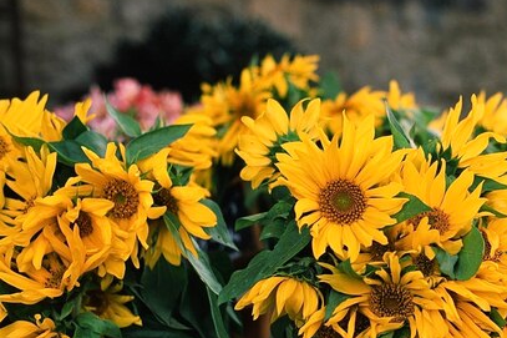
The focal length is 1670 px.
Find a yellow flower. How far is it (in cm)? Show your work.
Location: (344, 188)
Edge pixels: (344, 119), (348, 257)
Size in the image = √((348 - 344)² + (257 - 119)²) = 138 px
Physical size ≈ 12.8 cm
Distance from the camera = focal length × physical size / size in the image = 1670 × 12.8 / 138 = 154.9 cm
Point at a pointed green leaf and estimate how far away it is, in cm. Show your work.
Location: (267, 262)
Edge pixels: (219, 301), (308, 228)
Size in the image = √((308 - 219)² + (301 - 228)²) = 115 px
Physical size ≈ 10.7 cm
Distance from the camera = focal length × physical size / size in the image = 1670 × 10.7 / 115 = 155.4 cm
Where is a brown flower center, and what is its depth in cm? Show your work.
Location: (343, 202)
Edge pixels: (319, 195), (365, 208)
Size in the image = √((365 - 319)² + (208 - 195)²) = 48 px
Physical size ≈ 4.5 cm
Distance from the camera = focal length × physical size / size in the image = 1670 × 4.5 / 48 = 156.6 cm
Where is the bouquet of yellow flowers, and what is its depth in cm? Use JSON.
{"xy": [437, 267], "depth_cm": 154.0}
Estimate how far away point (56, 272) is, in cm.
159.2
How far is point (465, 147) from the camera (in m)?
1.61
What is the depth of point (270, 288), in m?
1.54
